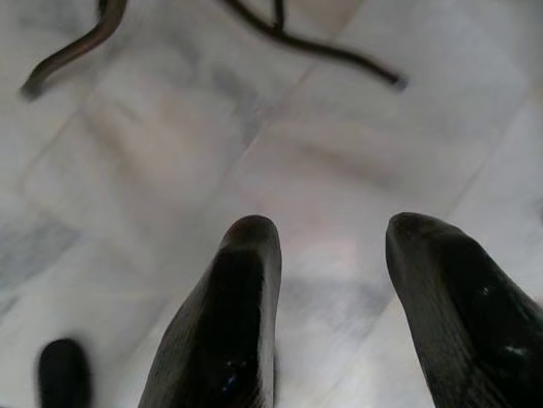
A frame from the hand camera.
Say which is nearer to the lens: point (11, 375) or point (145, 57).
Point (11, 375)
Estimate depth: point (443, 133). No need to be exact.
75 centimetres
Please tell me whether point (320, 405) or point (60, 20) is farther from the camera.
Point (60, 20)
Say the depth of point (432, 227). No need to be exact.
8 centimetres
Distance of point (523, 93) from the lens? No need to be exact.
77 centimetres
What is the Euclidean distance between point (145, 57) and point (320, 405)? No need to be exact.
67 centimetres
